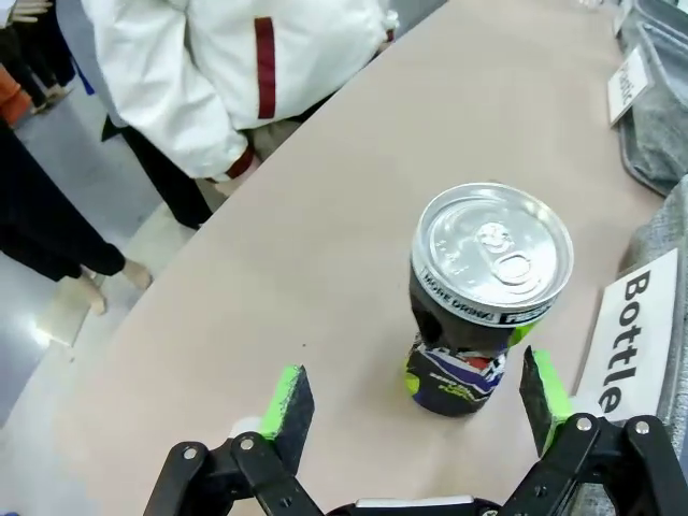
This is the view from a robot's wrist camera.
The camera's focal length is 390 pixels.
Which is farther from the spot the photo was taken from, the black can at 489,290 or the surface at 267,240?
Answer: the surface at 267,240
